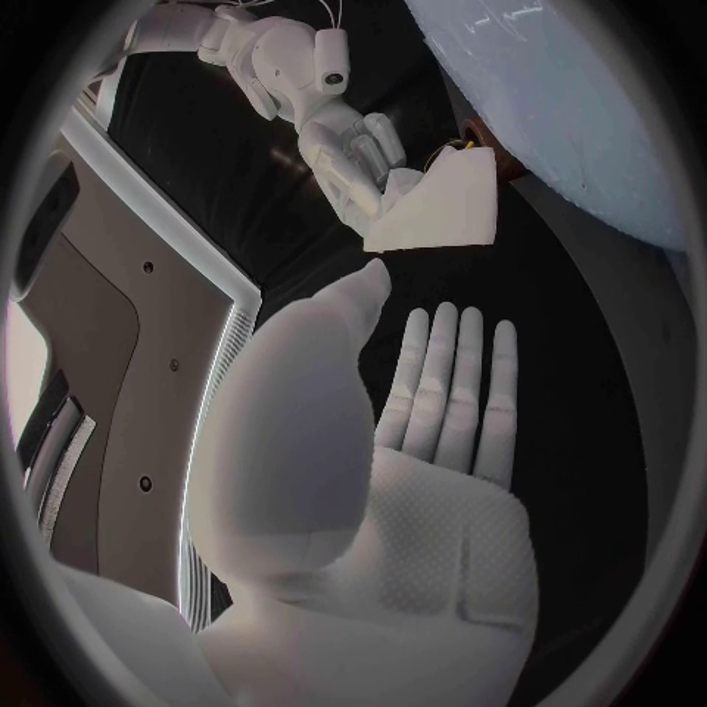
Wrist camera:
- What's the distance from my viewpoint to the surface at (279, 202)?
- Roughly 1038 millimeters from the viewpoint.
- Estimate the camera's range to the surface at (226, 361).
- About 1197 millimeters from the camera.
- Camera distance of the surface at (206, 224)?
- 1070 millimeters, roughly.
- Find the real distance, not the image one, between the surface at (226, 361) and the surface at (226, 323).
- Looks like 222 millimeters.
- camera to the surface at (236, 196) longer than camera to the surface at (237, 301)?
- no
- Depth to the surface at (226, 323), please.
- About 1233 millimeters from the camera.
